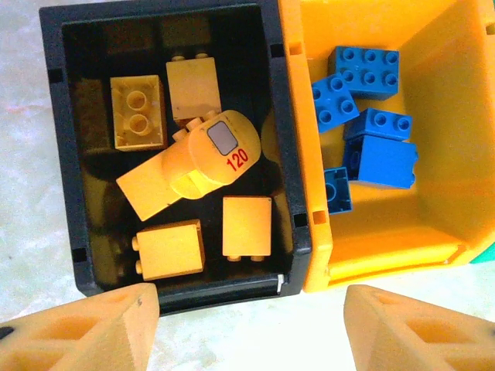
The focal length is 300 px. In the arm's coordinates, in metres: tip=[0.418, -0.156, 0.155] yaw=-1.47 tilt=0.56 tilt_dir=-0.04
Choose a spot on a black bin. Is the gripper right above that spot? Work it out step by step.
Black bin: at (285, 116)
Where the gripper would land: (237, 238)
Error right in the image ≈ 0.022 m
Error up in the image ≈ 0.068 m
Image right, in the arm's axes = (cos(yaw), sin(yaw)) = (cos(-1.47), sin(-1.47)) = (0.101, -0.995)
Image up, in the arm's axes = (-sin(yaw), cos(yaw)) = (0.995, 0.101)
Move = error right × image right + error up × image up = 0.022 × (0.101, -0.995) + 0.068 × (0.995, 0.101) = (0.070, -0.015) m
Goal = tip + move = (0.418, -0.156) + (0.070, -0.015) = (0.488, -0.171) m
Length of the move = √(0.070² + (-0.015)²) = 0.072 m
Lined up (within 0.02 m)? 0.072 ≥ 0.02, so no
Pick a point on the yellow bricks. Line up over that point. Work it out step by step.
Yellow bricks: at (246, 226)
Where the gripper would land: (237, 238)
Error right in the image ≈ 0.006 m
Error up in the image ≈ 0.008 m
Image right, in the arm's axes = (cos(yaw), sin(yaw)) = (cos(-1.47), sin(-1.47)) = (0.101, -0.995)
Image up, in the arm's axes = (-sin(yaw), cos(yaw)) = (0.995, 0.101)
Move = error right × image right + error up × image up = 0.006 × (0.101, -0.995) + 0.008 × (0.995, 0.101) = (0.009, -0.005) m
Goal = tip + move = (0.418, -0.156) + (0.009, -0.005) = (0.427, -0.161) m
Length of the move = √(0.009² + (-0.005)²) = 0.010 m
Lined up to begin with (within 0.02 m)? 0.010 < 0.02, so yes
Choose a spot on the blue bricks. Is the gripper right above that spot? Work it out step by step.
Blue bricks: at (363, 73)
Where the gripper would land: (237, 238)
Error right in the image ≈ 0.090 m
Error up in the image ≈ 0.118 m
Image right, in the arm's axes = (cos(yaw), sin(yaw)) = (cos(-1.47), sin(-1.47)) = (0.101, -0.995)
Image up, in the arm's axes = (-sin(yaw), cos(yaw)) = (0.995, 0.101)
Move = error right × image right + error up × image up = 0.090 × (0.101, -0.995) + 0.118 × (0.995, 0.101) = (0.127, -0.078) m
Goal = tip + move = (0.418, -0.156) + (0.127, -0.078) = (0.545, -0.234) m
Length of the move = √(0.127² + (-0.078)²) = 0.149 m
Lined up (within 0.02 m)? 0.149 ≥ 0.02, so no
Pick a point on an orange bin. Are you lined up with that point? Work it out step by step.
Orange bin: at (456, 116)
Where the gripper would land: (237, 238)
Error right in the image ≈ 0.139 m
Error up in the image ≈ 0.079 m
Image right, in the arm's axes = (cos(yaw), sin(yaw)) = (cos(-1.47), sin(-1.47)) = (0.101, -0.995)
Image up, in the arm's axes = (-sin(yaw), cos(yaw)) = (0.995, 0.101)
Move = error right × image right + error up × image up = 0.139 × (0.101, -0.995) + 0.079 × (0.995, 0.101) = (0.093, -0.130) m
Goal = tip + move = (0.418, -0.156) + (0.093, -0.130) = (0.511, -0.286) m
Length of the move = √(0.093² + (-0.130)²) = 0.160 m
Lined up (within 0.02 m)? 0.160 ≥ 0.02, so no
